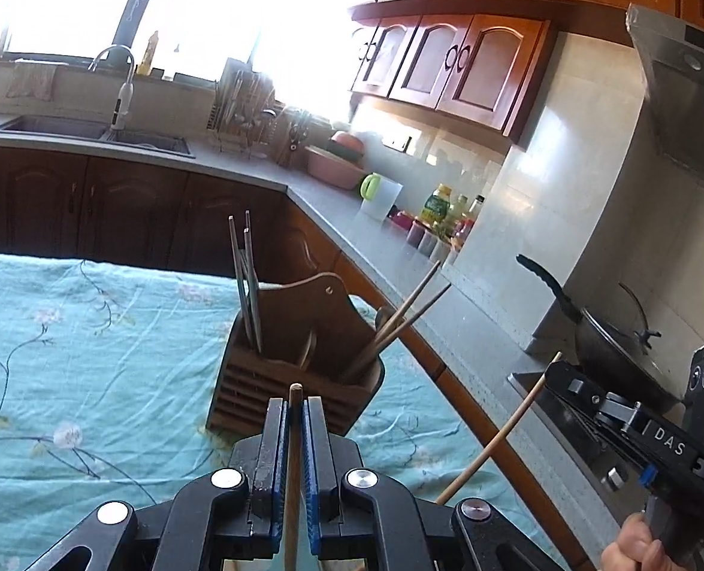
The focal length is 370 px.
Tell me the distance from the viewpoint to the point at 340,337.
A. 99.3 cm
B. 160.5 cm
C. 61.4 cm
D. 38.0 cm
D
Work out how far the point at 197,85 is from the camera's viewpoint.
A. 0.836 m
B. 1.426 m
B
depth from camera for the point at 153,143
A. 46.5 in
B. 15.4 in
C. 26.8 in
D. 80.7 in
A
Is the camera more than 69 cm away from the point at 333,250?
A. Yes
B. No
A
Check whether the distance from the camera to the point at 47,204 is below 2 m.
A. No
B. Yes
B
